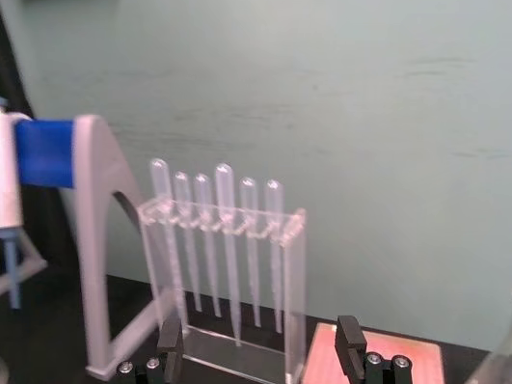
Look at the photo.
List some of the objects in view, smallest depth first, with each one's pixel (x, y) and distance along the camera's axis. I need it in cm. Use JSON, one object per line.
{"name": "clear plastic pipette", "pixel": [273, 190], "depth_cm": 31.4}
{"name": "clear plastic pipette", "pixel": [248, 187], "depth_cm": 32.4}
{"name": "clear plastic pipette", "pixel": [202, 187], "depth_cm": 34.9}
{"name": "clear plastic pipette", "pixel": [226, 199], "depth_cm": 35.1}
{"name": "clear plastic pipette", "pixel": [182, 189], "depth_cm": 35.5}
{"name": "clear plastic pipette", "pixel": [159, 170], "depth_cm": 35.7}

